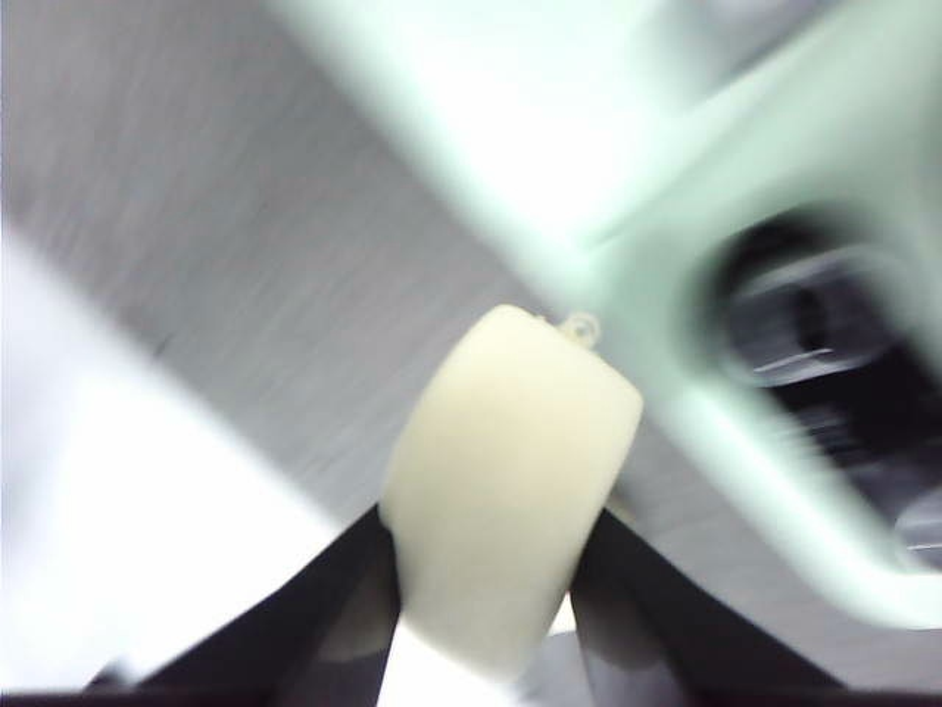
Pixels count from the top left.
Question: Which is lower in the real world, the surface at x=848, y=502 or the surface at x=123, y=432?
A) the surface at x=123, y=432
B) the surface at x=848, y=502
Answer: A

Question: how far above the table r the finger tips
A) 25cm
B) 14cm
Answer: B

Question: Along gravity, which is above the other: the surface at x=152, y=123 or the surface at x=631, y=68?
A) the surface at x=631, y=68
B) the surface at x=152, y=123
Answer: A

